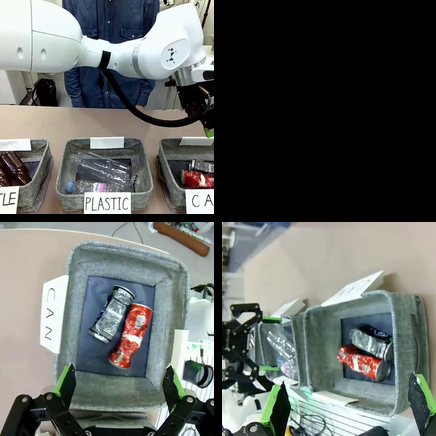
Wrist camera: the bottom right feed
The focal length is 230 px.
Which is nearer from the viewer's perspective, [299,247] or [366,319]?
[366,319]

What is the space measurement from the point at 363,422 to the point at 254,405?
22.95 inches

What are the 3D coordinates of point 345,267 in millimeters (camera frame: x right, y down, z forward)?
(44, -169, 606)

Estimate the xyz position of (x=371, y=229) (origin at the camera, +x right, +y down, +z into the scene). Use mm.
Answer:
(102, -240, 505)

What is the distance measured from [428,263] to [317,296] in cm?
41.2

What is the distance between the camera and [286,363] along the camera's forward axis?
75.5 centimetres

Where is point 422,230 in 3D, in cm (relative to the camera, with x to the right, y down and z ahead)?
(17.6, -18.8, 38.0)

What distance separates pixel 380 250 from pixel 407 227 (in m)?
0.091

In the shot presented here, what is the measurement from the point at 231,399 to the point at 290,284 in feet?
1.893

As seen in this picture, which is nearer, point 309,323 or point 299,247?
point 309,323

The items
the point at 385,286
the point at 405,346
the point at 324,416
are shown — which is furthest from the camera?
the point at 324,416

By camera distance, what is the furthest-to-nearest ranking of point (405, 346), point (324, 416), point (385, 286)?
point (324, 416), point (385, 286), point (405, 346)

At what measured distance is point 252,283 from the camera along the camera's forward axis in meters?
1.350

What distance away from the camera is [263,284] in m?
1.162

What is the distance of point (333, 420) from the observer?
73.1cm

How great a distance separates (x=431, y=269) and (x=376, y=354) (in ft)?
0.635

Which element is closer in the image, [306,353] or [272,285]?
[306,353]

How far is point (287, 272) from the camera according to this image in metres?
0.893

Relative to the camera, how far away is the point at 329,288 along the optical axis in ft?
2.200

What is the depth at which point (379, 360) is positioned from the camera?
0.439 metres

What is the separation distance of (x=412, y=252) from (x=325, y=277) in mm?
332

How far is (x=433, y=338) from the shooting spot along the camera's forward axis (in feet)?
1.237

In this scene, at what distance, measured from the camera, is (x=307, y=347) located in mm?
563
